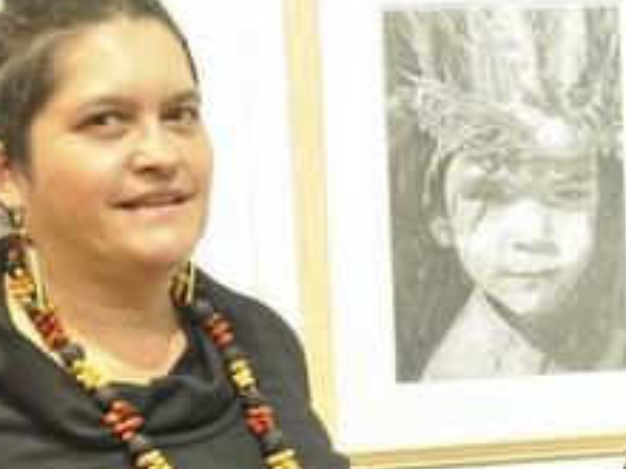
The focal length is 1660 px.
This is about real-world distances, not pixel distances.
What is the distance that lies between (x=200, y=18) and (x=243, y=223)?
0.26 metres

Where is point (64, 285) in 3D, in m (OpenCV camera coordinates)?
(-0.24, 0.05, 1.64)

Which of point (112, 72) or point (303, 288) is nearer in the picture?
point (112, 72)

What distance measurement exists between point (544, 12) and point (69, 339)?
787mm

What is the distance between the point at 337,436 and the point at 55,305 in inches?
22.4

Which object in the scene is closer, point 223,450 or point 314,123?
point 223,450

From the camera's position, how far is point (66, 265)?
5.36 feet

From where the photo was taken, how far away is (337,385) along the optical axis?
2.10 metres

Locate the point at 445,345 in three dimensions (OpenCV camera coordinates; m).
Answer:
(0.17, 0.14, 2.10)

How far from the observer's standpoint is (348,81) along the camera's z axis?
2.07 metres

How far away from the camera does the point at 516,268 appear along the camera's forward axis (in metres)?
2.10

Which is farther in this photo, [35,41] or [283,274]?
[283,274]

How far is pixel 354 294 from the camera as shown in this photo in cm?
209

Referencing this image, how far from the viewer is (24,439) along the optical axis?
157 centimetres

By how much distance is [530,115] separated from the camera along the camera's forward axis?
2.09 m

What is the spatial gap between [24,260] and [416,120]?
1.99ft

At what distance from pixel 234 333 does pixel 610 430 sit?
60cm

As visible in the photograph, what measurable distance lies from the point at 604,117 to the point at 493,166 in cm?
16

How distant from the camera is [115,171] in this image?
1573 mm

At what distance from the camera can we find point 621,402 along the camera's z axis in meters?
2.13

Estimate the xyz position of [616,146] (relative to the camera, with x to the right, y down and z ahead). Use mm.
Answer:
(386, -113, 2101)
